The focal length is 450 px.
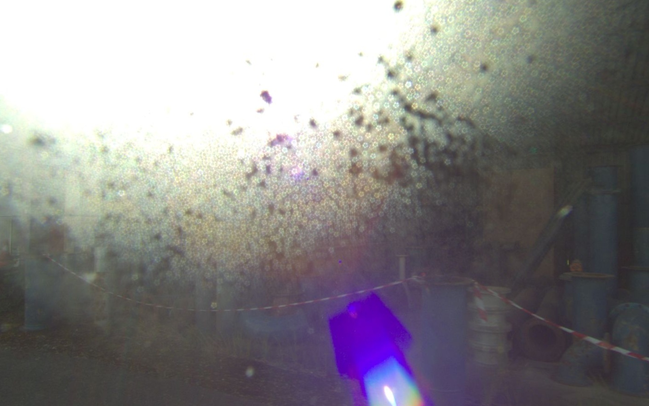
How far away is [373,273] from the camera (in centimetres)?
815

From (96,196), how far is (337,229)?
397 inches

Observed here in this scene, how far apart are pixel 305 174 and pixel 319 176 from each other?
2.55ft

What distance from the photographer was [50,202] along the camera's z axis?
25.8 feet

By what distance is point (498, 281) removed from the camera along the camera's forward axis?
10.6 metres

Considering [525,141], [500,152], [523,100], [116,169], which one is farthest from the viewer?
[500,152]

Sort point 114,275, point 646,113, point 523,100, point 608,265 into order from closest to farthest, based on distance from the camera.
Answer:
point 608,265, point 114,275, point 523,100, point 646,113

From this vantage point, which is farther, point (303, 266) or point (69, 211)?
point (69, 211)

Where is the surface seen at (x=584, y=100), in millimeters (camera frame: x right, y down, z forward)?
(6871, -2585, 12128)

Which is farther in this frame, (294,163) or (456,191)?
(294,163)

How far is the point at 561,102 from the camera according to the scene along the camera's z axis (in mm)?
11530

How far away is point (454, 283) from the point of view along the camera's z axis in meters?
10.9

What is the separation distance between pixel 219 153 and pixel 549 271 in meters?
14.6

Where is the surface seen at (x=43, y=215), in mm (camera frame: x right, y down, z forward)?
(-4922, 220, 7854)

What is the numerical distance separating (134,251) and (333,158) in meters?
13.2

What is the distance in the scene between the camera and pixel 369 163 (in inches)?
780

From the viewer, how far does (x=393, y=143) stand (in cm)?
1680

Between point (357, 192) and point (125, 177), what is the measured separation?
11791 millimetres

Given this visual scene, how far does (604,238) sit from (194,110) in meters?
12.3

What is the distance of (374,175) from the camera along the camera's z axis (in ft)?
65.7

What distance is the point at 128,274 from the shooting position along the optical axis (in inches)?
301

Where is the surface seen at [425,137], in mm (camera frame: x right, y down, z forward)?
(3526, -2190, 15966)
